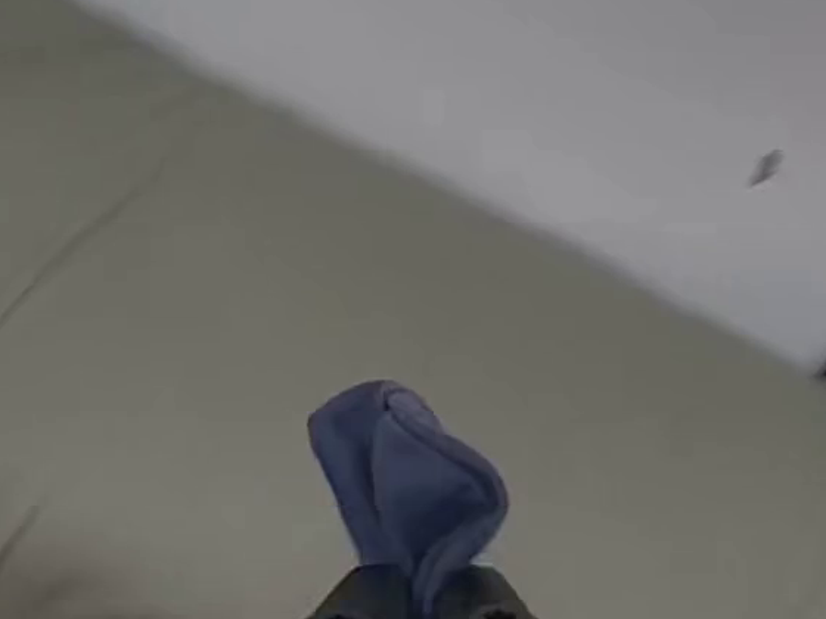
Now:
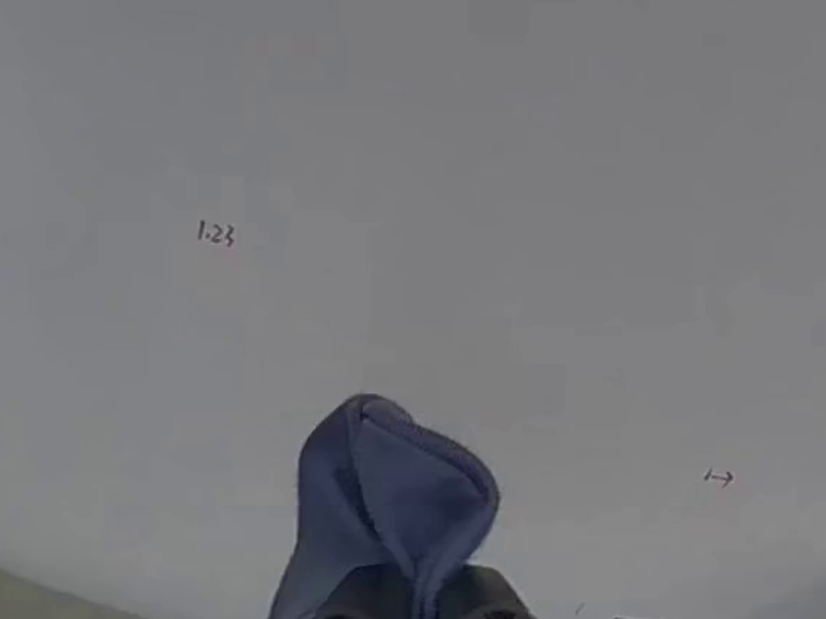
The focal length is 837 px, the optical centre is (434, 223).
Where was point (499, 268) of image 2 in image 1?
out of view
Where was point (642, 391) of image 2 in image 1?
out of view
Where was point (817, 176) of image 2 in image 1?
out of view
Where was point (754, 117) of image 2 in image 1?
out of view
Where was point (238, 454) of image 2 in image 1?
[590, 42]
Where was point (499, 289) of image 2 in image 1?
out of view
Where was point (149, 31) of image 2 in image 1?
out of view
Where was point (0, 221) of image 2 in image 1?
out of view
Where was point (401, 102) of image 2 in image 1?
out of view
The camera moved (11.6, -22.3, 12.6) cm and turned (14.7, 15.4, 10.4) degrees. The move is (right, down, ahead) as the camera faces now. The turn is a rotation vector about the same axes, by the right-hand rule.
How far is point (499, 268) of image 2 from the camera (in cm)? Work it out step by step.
Same point in image 1: out of view, so can't triangulate
Depth ≈ 85.5 cm
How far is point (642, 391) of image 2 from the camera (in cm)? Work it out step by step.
Same point in image 1: out of view, so can't triangulate
Depth ≈ 88.1 cm
